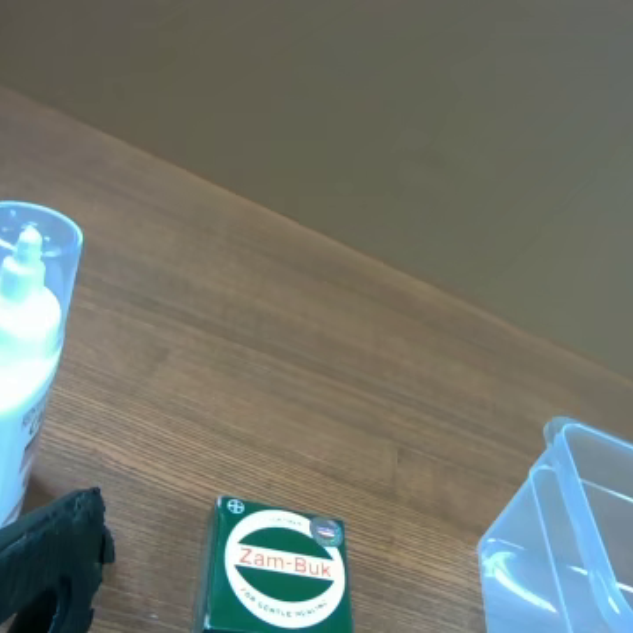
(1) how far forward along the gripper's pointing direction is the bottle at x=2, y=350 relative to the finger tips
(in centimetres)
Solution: 6.8 centimetres
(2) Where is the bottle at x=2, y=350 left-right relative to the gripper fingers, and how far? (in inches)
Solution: left by 4.2 inches
